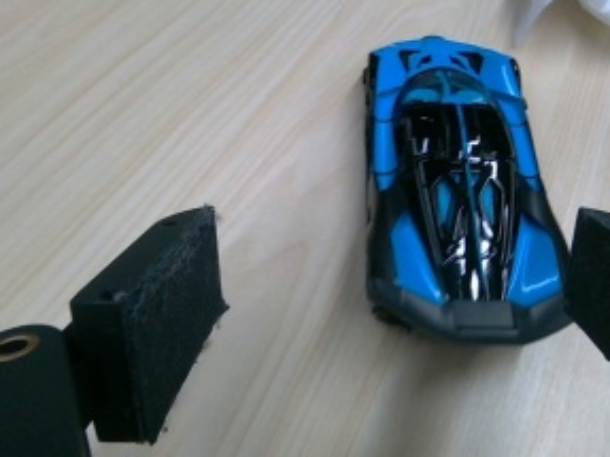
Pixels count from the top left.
Where would the car land, top or bottom, once the image is given a quarter-turn counterclockwise?
top
If someone accidentally deleted half the image and the car survived, which half went, right or left?
left
